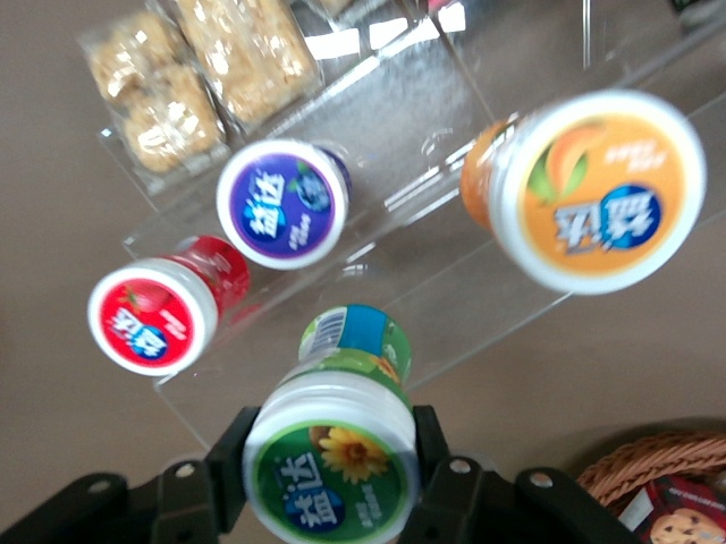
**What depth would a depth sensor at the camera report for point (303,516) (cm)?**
~12.9 cm

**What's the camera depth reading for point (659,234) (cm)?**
~11.9 cm

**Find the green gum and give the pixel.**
(331,459)

